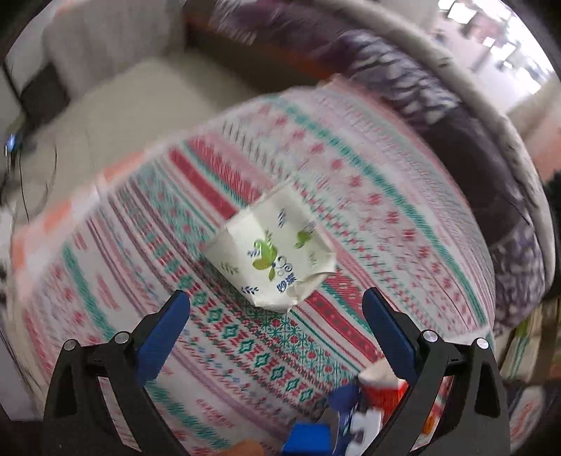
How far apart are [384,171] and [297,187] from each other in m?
0.115

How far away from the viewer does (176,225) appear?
0.574 feet

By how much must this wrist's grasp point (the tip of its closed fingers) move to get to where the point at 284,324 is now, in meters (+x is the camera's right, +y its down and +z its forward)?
(0.007, 0.040, 0.033)

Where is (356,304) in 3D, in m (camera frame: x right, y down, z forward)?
(0.073, 0.065, 0.177)

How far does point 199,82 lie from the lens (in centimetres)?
63.9

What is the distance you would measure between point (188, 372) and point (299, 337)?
97mm

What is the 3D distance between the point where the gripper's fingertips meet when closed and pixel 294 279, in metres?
0.024

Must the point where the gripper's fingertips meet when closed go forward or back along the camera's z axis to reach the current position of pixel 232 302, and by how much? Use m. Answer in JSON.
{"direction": "forward", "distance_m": 0.032}

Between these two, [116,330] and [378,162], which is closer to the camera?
[116,330]

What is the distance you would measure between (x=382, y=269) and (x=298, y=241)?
10.0cm

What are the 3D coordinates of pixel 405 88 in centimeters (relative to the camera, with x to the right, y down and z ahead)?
(23.5, -26.2, 27.5)

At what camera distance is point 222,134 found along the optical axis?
21.6 cm

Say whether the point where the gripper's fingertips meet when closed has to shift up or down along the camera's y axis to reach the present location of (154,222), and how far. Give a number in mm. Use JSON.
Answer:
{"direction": "up", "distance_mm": 44}

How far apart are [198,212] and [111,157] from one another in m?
0.567

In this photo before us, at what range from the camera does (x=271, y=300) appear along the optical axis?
14.7 cm

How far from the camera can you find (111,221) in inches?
6.44

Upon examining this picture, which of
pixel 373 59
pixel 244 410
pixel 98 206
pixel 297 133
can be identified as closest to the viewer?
pixel 244 410

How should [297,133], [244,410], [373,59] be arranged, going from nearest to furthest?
[244,410] → [297,133] → [373,59]

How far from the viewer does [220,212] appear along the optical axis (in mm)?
186

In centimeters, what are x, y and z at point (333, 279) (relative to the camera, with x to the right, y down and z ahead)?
(5.1, 4.1, 18.2)

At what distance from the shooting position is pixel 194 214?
0.181m

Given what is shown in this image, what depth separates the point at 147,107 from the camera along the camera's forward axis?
565 mm

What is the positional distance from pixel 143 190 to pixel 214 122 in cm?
11.3

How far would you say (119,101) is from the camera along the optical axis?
56.5 cm

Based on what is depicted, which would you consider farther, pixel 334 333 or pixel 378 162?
pixel 378 162

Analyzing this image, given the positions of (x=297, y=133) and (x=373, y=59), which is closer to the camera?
(x=297, y=133)

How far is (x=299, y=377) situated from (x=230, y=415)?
0.226 ft
